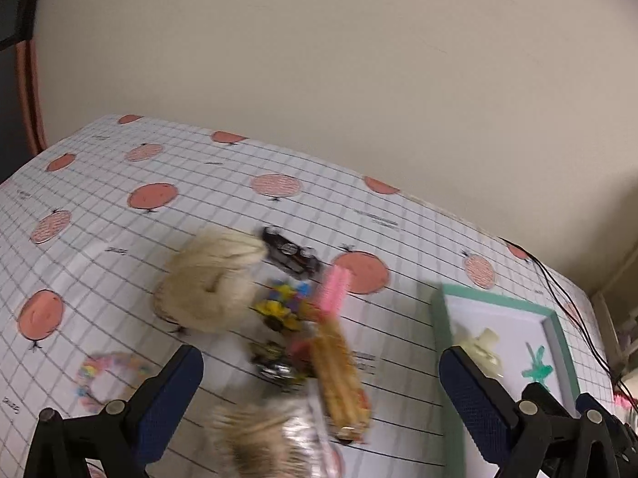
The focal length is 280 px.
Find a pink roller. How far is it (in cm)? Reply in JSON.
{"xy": [337, 280], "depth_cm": 26.9}
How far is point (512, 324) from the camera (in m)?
0.309
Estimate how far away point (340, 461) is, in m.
0.181
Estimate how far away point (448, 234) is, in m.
0.411
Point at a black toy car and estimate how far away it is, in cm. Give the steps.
Position in the image: (298, 262)
Endpoints: (261, 237), (318, 272)
Size in pixels = sqrt((318 - 261)^2 + (272 - 237)^2) = 67 px
Physical size: about 6.7 cm
Depth = focal length * physical size / size in pixels = 280 * 6.7 / 67 = 28.0 cm
